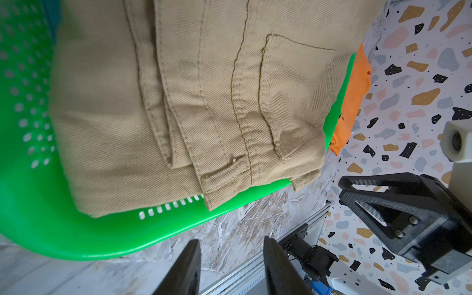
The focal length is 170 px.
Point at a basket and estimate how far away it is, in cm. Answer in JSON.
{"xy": [41, 220], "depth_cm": 9.0}
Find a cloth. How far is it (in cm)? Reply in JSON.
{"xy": [195, 90], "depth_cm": 14.1}
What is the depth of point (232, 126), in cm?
17.2
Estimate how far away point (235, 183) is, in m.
0.18
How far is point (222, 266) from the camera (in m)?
0.38
